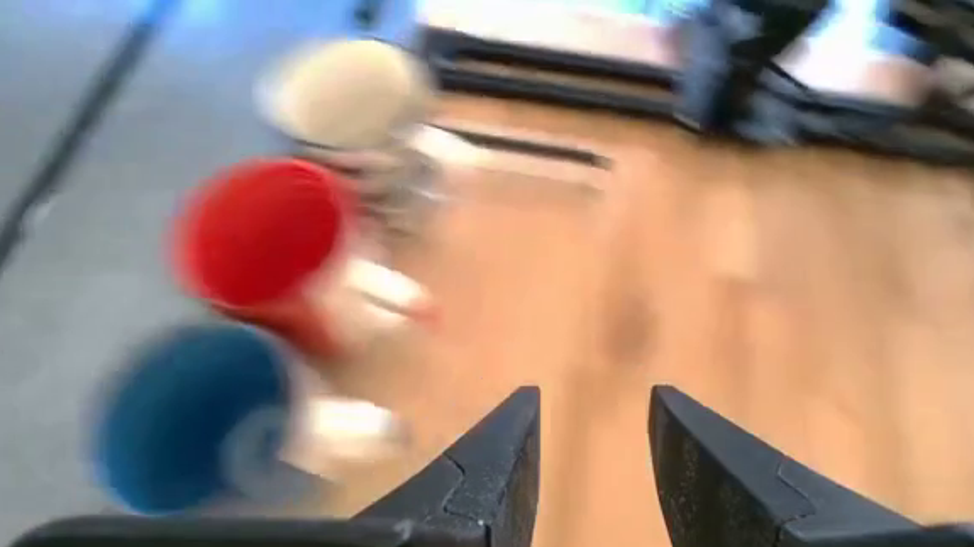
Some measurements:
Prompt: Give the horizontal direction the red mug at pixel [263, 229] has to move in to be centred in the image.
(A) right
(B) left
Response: (A)

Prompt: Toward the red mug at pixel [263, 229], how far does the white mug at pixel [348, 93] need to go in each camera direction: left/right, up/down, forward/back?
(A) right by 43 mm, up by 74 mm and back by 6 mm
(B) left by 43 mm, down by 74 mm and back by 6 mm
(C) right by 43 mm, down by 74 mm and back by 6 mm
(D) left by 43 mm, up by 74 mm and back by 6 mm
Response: (B)

